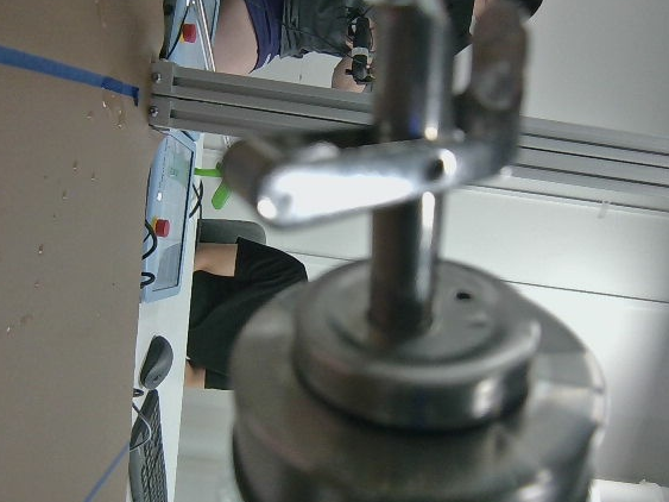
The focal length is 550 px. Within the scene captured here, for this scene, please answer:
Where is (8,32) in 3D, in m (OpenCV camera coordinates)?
(-0.191, -0.128, 0.322)

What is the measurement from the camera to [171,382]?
1229mm

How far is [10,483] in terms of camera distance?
1.266 ft

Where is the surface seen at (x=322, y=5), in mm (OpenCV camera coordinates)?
(-32, -652, 1472)

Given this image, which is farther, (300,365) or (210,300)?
(210,300)

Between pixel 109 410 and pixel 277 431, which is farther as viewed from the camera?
pixel 109 410

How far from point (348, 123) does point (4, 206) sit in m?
0.319

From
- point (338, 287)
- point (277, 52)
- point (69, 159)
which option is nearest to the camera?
point (338, 287)

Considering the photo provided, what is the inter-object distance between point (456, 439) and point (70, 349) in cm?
41.8

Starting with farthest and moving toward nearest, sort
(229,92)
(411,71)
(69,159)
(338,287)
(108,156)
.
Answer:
(229,92)
(108,156)
(69,159)
(338,287)
(411,71)

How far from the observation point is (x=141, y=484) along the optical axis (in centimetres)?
104.1

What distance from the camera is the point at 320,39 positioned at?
5.059 ft

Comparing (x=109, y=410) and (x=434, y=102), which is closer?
(x=434, y=102)

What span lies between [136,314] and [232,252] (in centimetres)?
97.8

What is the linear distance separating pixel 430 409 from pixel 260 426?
4.1 centimetres

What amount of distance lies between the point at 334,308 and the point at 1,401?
317mm

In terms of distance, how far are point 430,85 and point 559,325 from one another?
77 mm

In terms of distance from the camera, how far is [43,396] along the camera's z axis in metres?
0.421

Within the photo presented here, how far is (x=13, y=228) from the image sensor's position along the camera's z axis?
0.352 m

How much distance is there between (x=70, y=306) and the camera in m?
0.449

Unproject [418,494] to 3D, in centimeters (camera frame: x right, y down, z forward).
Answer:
(1.8, 5.2, 11.6)

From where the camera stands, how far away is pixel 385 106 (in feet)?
0.417

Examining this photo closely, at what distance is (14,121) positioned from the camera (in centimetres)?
33.9
